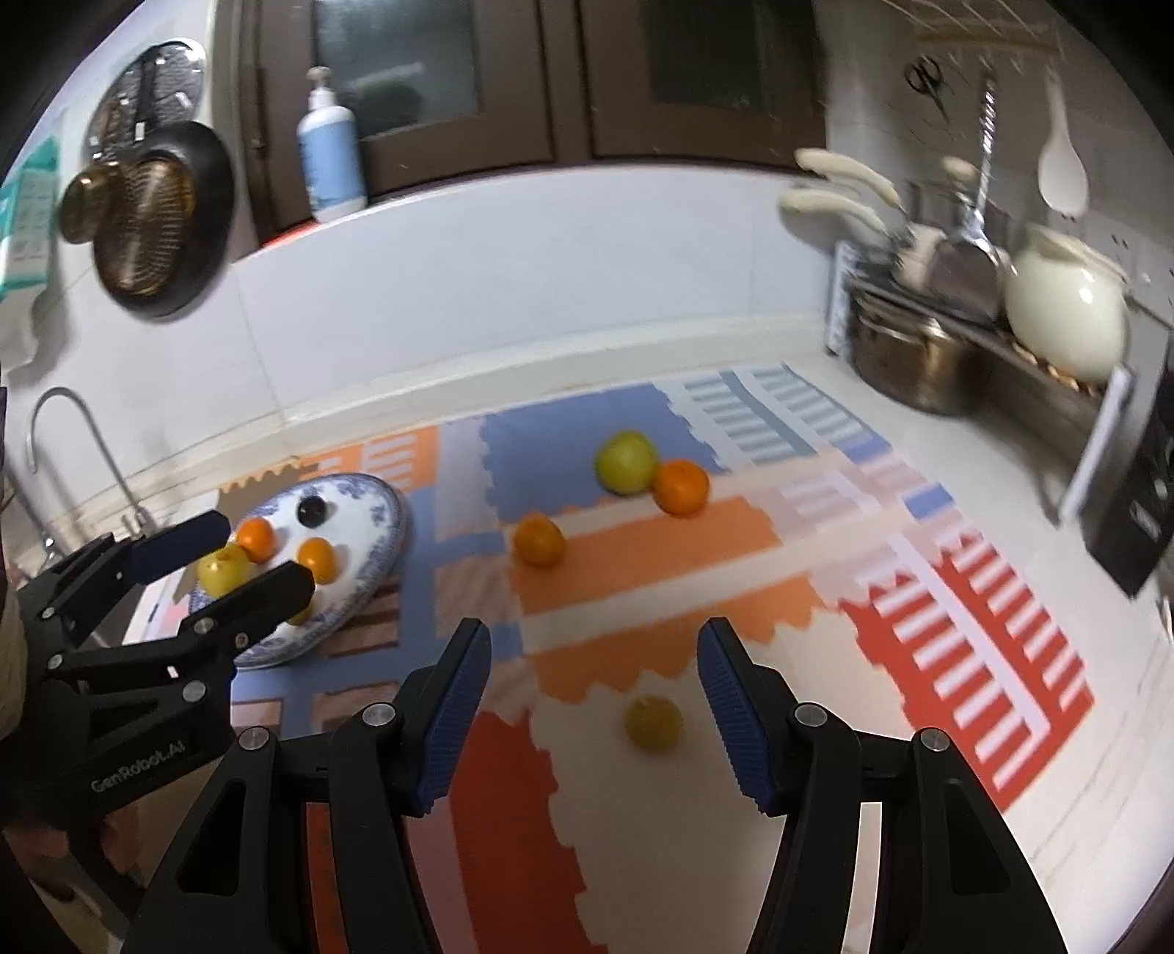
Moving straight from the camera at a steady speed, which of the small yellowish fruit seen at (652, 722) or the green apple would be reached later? the green apple
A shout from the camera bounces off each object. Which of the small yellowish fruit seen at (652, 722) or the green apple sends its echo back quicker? the small yellowish fruit
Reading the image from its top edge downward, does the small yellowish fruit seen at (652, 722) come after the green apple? yes
